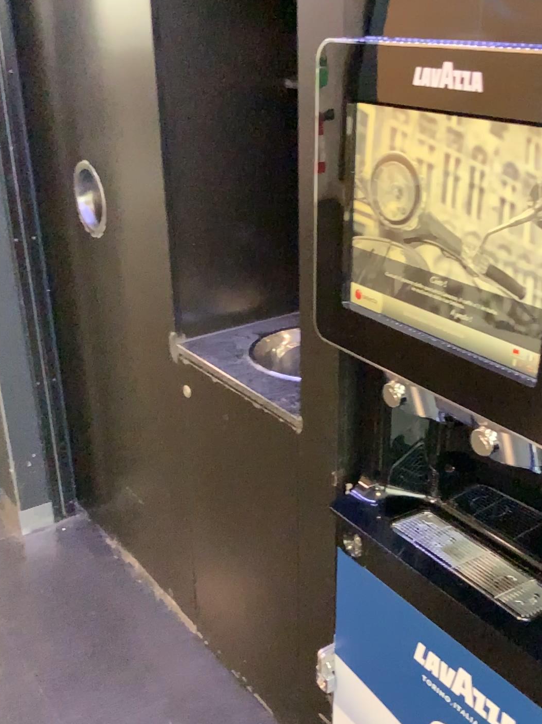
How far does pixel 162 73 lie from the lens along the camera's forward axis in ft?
5.59

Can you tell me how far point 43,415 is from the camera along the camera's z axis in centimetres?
255

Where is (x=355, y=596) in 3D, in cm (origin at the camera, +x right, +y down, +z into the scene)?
(15, 43, 147)

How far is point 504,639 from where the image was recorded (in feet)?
3.63

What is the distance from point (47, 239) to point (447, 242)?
166 centimetres

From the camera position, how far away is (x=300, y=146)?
142 centimetres

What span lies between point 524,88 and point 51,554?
7.08ft

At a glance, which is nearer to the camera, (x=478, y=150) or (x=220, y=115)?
(x=478, y=150)

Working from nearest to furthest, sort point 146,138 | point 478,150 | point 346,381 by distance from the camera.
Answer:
1. point 478,150
2. point 346,381
3. point 146,138

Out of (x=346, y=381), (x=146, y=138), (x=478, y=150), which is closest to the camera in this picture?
(x=478, y=150)

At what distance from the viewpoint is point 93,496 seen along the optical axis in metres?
2.71

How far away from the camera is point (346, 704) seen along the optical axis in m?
1.58

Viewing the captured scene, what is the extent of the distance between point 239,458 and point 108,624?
2.57 ft

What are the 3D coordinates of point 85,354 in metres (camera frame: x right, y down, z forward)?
(-0.55, -0.02, 2.44)

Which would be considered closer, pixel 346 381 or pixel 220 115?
pixel 346 381

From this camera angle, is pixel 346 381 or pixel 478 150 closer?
pixel 478 150

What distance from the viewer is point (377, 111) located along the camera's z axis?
1.07 metres

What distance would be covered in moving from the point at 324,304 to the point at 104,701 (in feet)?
4.14

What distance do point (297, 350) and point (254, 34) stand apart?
70 cm

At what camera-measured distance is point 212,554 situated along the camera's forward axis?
203 centimetres

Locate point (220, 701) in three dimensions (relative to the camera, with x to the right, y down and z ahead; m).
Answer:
(-0.12, 0.83, 2.00)

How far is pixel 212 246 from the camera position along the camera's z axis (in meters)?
1.88

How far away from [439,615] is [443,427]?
0.31 m
